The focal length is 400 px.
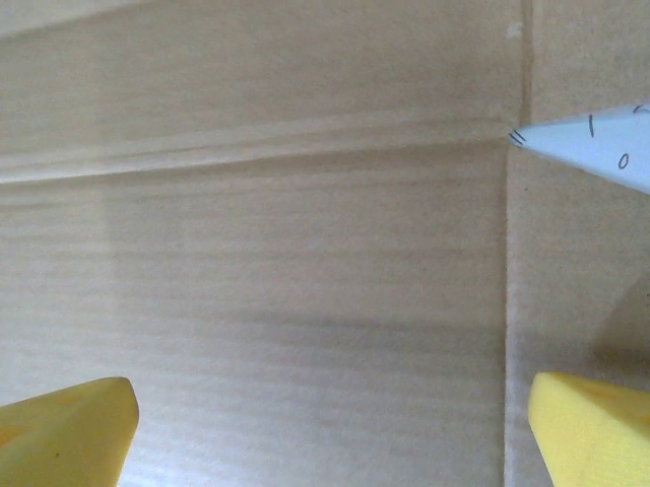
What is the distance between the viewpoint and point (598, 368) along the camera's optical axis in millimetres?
99

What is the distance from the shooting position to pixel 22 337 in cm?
16.2

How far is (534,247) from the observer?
9.9 centimetres

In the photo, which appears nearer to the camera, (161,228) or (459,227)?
(459,227)

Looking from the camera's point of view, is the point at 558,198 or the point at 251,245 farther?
the point at 251,245

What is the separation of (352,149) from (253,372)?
0.078 metres

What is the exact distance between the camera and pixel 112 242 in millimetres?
140

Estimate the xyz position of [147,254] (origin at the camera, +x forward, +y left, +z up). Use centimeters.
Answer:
(13.6, 6.2, -0.4)

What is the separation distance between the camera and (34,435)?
0.065 metres

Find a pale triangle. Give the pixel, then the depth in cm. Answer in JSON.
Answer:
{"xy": [599, 152], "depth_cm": 9.2}

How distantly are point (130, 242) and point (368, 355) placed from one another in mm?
90

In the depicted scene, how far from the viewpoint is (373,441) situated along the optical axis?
121 mm

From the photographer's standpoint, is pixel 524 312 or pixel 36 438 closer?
pixel 36 438

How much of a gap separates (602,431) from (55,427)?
0.319 ft

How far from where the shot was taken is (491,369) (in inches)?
4.22

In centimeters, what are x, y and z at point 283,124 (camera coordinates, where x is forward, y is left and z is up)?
(11.4, 1.3, 3.4)

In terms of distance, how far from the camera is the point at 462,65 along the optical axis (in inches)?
3.86

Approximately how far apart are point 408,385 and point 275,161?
7.6 centimetres
